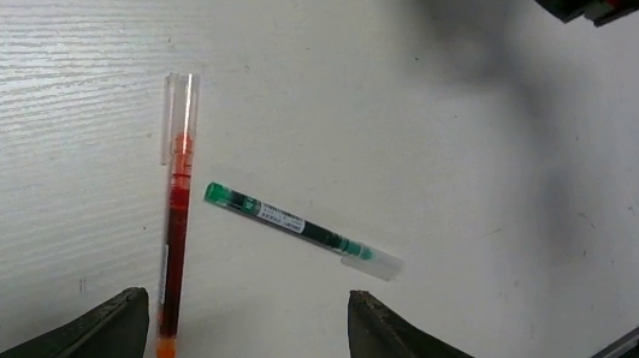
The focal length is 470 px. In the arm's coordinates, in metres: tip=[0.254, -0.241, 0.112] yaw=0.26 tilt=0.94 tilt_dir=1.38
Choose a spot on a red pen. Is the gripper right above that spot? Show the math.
Red pen: at (176, 237)
Going straight down, the gripper lands at: (151, 268)
Error right in the picture ≈ 0.010 m
Error up in the picture ≈ 0.016 m
Picture right, in the arm's axes = (cos(yaw), sin(yaw)) = (cos(0.26), sin(0.26)) = (0.966, 0.257)
Picture up, in the arm's axes = (-sin(yaw), cos(yaw)) = (-0.257, 0.966)
Move = error right × picture right + error up × picture up = 0.010 × (0.966, 0.257) + 0.016 × (-0.257, 0.966) = (0.006, 0.018) m
Target = tip + move = (0.254, -0.241) + (0.006, 0.018) = (0.260, -0.223) m
Distance to move = √(0.006² + 0.018²) = 0.019 m
Lined up (within 0.02 m)? 0.019 < 0.02, so yes
